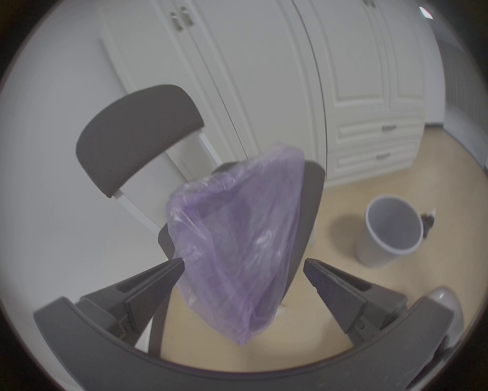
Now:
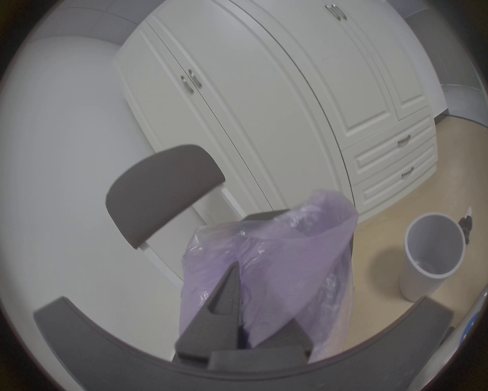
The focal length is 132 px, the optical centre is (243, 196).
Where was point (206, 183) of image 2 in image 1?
[184, 127]
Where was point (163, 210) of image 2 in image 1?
[138, 154]
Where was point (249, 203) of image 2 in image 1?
[226, 151]
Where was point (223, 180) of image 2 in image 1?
[202, 125]
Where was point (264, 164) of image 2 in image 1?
[247, 114]
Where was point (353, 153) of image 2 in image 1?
[337, 122]
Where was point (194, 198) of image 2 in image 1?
[171, 142]
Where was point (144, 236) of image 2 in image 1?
[117, 184]
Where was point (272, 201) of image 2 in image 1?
[249, 153]
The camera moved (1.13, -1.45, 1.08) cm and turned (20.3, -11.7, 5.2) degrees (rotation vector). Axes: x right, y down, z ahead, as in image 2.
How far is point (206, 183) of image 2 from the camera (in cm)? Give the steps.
Same point in image 1: (184, 127)
Lens distortion: too large to triangulate
Depth by eye ≈ 44.3 cm
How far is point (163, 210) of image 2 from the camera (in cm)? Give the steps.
Same point in image 1: (138, 154)
Lens distortion: too large to triangulate
Depth by eye ≈ 33.9 cm
